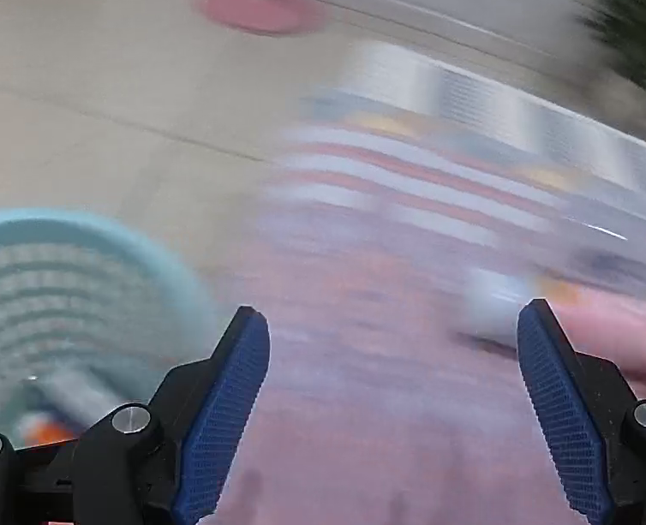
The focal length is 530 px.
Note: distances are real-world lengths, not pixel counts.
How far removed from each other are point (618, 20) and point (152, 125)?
135.2 centimetres

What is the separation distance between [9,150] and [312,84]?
727mm

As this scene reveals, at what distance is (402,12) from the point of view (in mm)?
1601

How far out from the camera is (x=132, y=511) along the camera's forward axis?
0.06 m

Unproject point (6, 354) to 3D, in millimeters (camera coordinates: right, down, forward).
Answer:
(-303, 97, 435)

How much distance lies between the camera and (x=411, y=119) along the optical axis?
45.6cm

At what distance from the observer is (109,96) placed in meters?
1.02

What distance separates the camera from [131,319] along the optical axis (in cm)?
43.5

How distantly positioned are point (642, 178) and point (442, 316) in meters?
0.36

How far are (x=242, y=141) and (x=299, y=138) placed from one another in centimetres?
64.2

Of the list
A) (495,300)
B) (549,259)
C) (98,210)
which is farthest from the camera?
(98,210)

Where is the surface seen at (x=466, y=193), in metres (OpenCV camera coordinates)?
(0.112, -0.053, 0.400)

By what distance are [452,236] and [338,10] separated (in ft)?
4.80

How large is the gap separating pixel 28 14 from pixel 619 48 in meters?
1.75

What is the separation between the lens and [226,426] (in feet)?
0.30

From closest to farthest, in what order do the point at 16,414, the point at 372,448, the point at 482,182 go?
the point at 372,448, the point at 482,182, the point at 16,414

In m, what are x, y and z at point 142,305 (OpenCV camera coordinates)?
(-0.147, 0.038, 0.413)

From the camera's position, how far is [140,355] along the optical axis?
456 mm

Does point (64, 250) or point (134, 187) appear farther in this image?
point (134, 187)

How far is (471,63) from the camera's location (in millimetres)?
1550

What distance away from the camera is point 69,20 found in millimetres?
1197

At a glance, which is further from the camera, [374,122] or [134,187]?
[134,187]

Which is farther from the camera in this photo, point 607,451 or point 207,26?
point 207,26
